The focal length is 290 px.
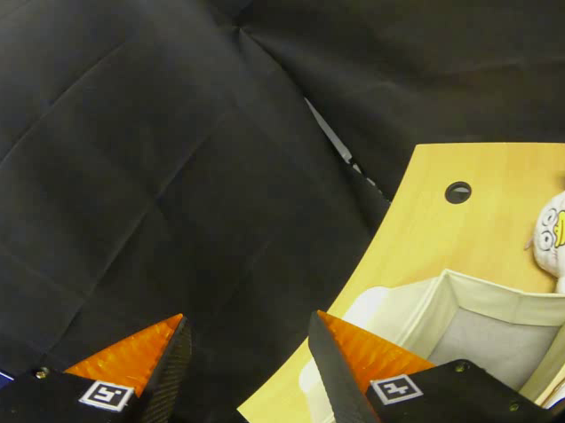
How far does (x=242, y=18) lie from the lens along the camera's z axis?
2.238 ft

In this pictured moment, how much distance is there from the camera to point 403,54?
0.52 metres

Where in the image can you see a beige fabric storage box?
(493,329)

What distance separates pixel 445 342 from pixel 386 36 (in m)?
0.68

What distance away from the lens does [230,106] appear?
2.473ft

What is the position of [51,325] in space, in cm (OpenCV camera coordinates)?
(-61.3, 37.1, 55.2)

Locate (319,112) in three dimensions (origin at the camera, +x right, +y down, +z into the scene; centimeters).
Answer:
(13.2, -38.3, 92.9)

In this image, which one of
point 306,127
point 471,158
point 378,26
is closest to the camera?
point 378,26

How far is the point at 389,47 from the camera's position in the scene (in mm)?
527

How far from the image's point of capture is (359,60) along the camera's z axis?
0.62 meters

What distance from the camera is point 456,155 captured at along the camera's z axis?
586 millimetres

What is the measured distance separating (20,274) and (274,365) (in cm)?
96.8

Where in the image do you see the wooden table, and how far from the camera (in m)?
[470,227], 0.454 m

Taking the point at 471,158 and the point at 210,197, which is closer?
the point at 471,158

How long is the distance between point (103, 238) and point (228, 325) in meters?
0.50

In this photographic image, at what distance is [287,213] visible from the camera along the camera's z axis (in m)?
0.91

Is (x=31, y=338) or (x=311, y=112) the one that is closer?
(x=31, y=338)

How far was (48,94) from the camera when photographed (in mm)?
486

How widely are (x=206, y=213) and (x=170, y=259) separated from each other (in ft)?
0.58
